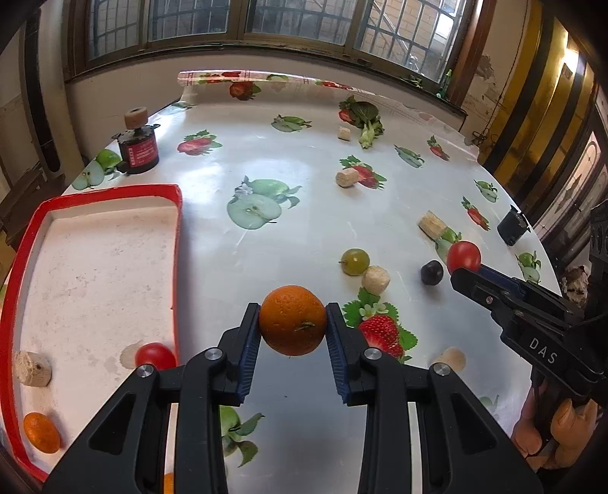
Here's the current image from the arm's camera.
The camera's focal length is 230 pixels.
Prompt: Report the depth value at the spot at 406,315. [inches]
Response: 8.0 in.

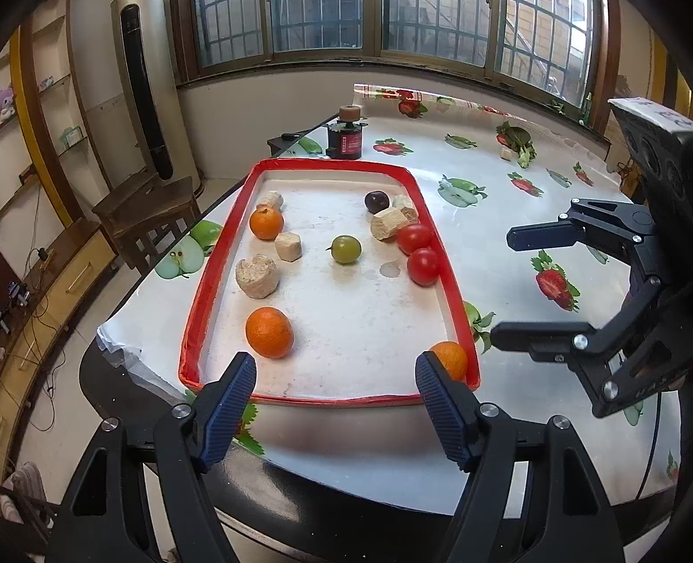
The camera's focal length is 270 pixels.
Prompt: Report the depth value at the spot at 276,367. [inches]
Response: 7.3 in.

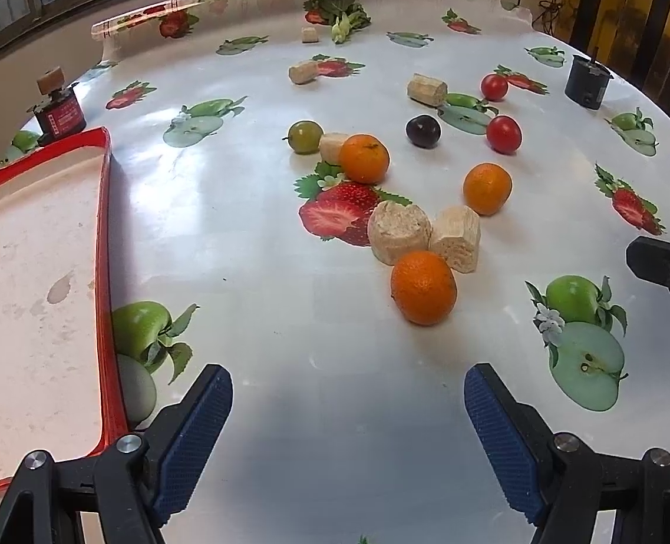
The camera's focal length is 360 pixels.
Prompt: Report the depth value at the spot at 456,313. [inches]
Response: 7.5 in.

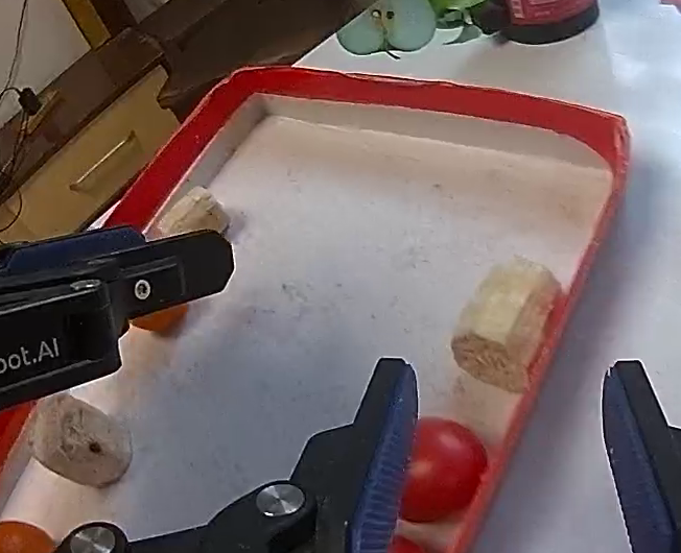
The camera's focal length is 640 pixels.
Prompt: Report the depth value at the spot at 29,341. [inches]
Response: 4.4 in.

